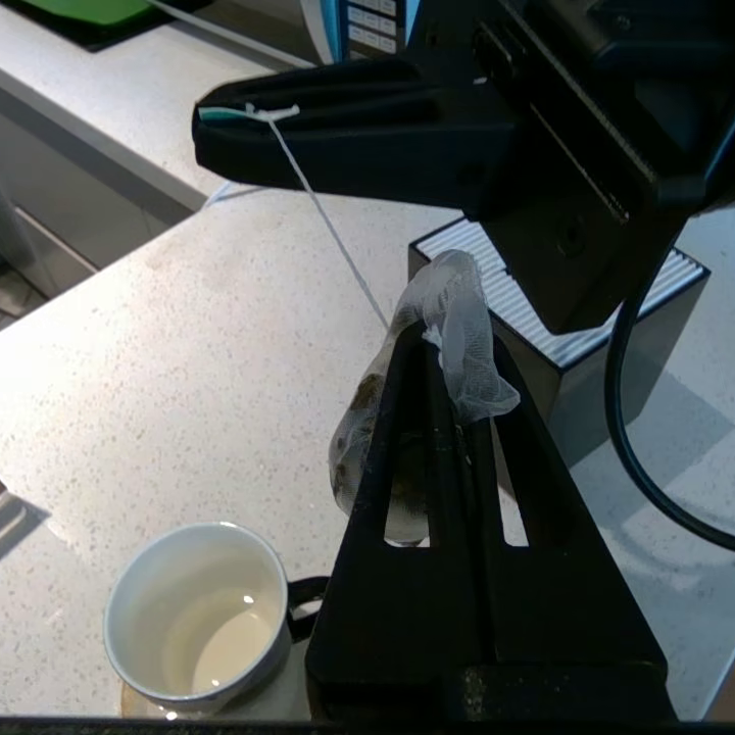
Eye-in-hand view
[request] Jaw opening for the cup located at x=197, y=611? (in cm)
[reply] 9.1 centimetres.
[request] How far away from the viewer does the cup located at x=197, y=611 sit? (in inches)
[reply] 14.3 inches.
